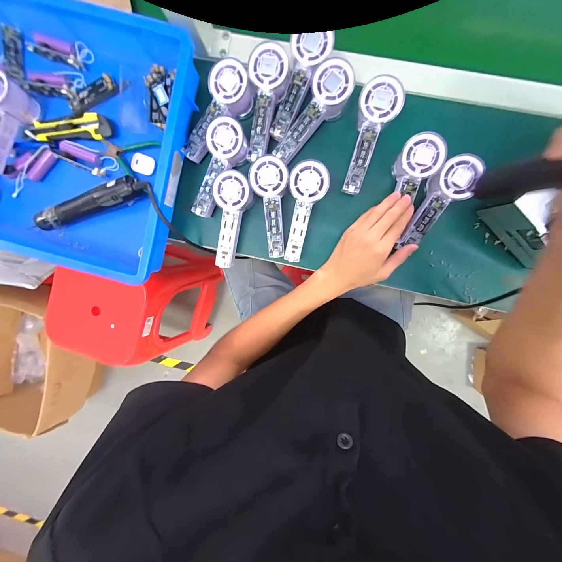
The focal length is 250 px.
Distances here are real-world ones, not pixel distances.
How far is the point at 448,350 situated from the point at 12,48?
158.5 centimetres

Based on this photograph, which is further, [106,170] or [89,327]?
[89,327]

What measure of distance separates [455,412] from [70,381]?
1.48 m

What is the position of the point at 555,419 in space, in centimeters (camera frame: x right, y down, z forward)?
(29.4, 14.8, 26.6)

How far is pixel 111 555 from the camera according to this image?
153 millimetres

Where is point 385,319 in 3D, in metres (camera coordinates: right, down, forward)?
(0.234, 0.086, 0.556)

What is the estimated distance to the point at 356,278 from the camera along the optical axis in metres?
0.37

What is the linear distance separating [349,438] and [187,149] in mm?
441

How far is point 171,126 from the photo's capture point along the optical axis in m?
0.36

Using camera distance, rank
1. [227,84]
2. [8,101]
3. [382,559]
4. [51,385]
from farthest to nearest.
1. [51,385]
2. [8,101]
3. [227,84]
4. [382,559]

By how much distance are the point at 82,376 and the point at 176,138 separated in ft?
4.35

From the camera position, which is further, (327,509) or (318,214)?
(318,214)

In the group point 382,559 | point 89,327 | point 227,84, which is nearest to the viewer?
point 382,559

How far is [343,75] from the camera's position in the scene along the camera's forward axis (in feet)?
1.11

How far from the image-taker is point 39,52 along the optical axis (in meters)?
0.42

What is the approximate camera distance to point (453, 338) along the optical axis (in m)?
1.13

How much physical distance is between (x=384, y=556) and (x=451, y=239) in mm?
418

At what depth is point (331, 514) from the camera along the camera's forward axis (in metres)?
0.15

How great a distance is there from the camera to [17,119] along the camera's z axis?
16.52 inches

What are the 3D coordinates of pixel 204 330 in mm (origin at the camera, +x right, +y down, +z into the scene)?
(-369, 242, 1202)

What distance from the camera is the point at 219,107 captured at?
374 millimetres

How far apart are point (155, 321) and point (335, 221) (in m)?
0.66

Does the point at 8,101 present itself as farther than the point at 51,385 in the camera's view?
No
